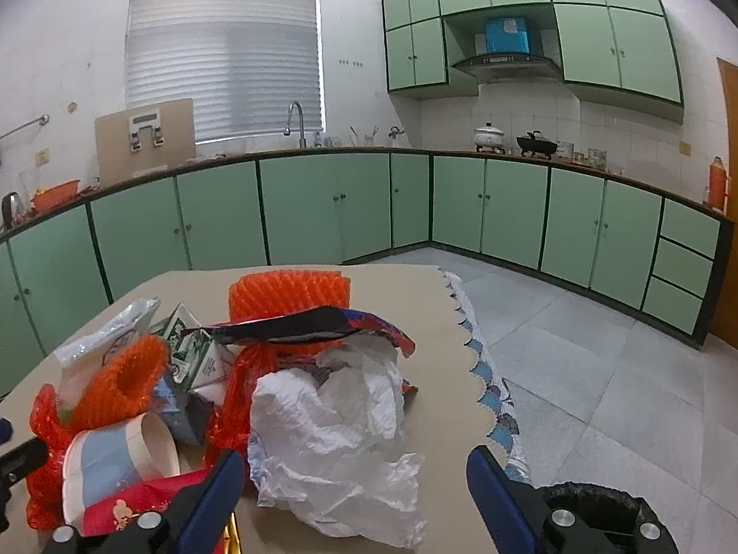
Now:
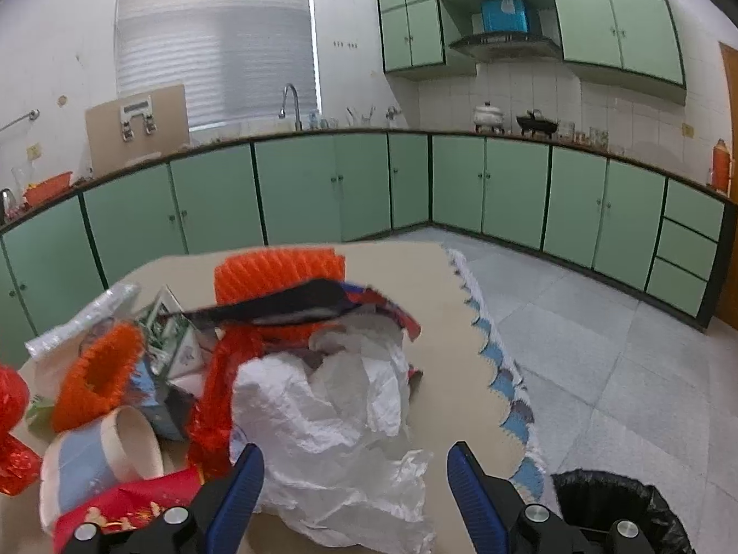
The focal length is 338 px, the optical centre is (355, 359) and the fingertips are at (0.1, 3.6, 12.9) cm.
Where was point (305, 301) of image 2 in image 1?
[313, 324]
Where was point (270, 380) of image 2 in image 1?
[285, 391]
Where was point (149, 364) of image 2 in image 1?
[170, 374]
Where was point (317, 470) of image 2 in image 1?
[324, 468]
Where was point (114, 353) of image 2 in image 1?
[140, 362]
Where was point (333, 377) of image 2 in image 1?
[338, 390]
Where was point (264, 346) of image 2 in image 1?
[278, 361]
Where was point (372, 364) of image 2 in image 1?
[371, 378]
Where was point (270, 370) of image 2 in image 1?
[284, 383]
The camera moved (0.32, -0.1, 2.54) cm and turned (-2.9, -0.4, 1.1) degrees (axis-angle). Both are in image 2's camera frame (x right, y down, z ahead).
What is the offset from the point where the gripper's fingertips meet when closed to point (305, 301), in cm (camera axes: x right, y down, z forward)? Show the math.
In image 1: (313, 324)
Lens distortion: small
Without the rotation = (313, 324) rotated by (2.9, 0.4, -1.1) degrees = (314, 307)
Disparity in x = 314 − 305 = 9 px, too small to triangulate
Estimated depth ≈ 14.5 cm
Right of the camera = (x − centre x) × depth ÷ focal length = (305 − 355) × 14.5 ÷ 338 = -2.1 cm
Down from the camera = (y − centre y) × depth ÷ focal length = (301 − 359) × 14.5 ÷ 338 = -2.5 cm
From the fingertips = (right, down, depth) − fingertips = (-2.1, -2.5, 14.5) − (0.1, 3.6, 12.9) = (-2.2, -6.1, 1.6) cm
Between the fingers? no
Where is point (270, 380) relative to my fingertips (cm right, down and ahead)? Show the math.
In image 1: (285, 391)
Lens distortion: small
Without the rotation = (285, 391) rotated by (2.9, 0.4, -1.1) degrees = (288, 375)
Disparity in x = 288 − 270 = 18 px
Pixels from centre = 288 − 355 = -67 px
Depth = (focal length × move right − pixels from centre × move ahead) ÷ disparity = (338 × 0.32 − (-67) × 2.54) ÷ 18 = (108.16 − (-170.18)) ÷ 18 = 278.34 ÷ 18 = 15.5 cm
Right of the camera = (x − centre x) × depth ÷ focal length = (270 − 355) × 15.5 ÷ 338 = -3.9 cm
Down from the camera = (y − centre y) × depth ÷ focal length = (380 − 359) × 15.5 ÷ 338 = 1.0 cm
From the fingertips = (right, down, depth) − fingertips = (-3.9, 1.0, 15.5) − (0.1, 3.6, 12.9) = (-4.0, -2.6, 2.6) cm
Between the fingers? no
